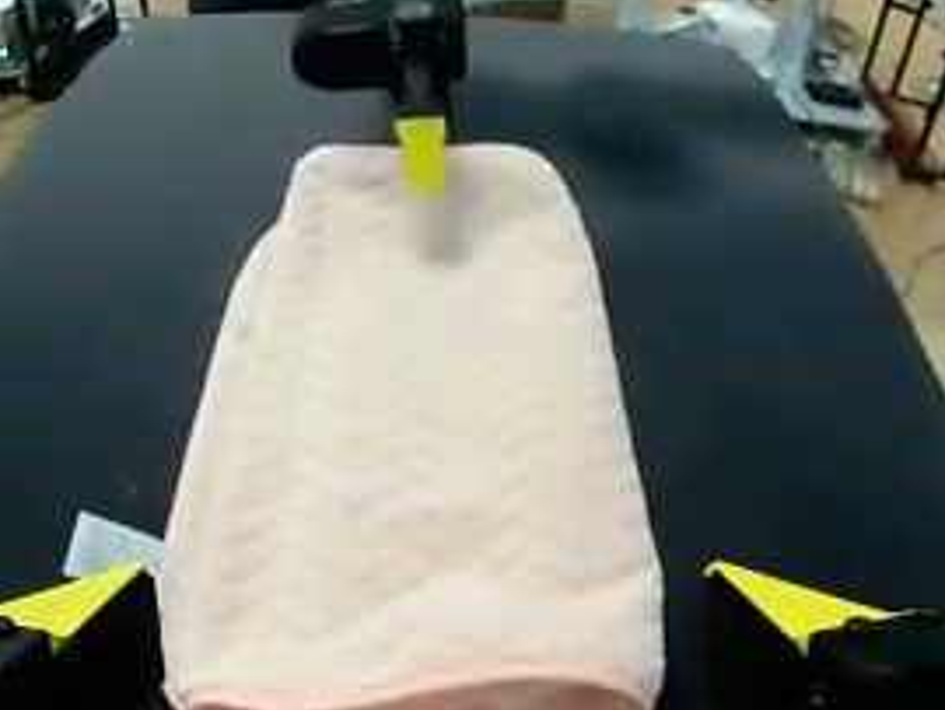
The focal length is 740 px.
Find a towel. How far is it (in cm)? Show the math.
Location: (411, 449)
Edges: (181, 481), (630, 439)
Apparent span = √((630 − 181)² + (481 − 439)²) = 451 px
True span ≈ 19.9 cm
Distance from the camera = focal length × true span / apparent span = 740 × 19.9 / 451 = 32.7 cm
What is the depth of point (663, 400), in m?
0.366
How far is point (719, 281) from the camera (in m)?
0.436
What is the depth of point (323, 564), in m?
0.267
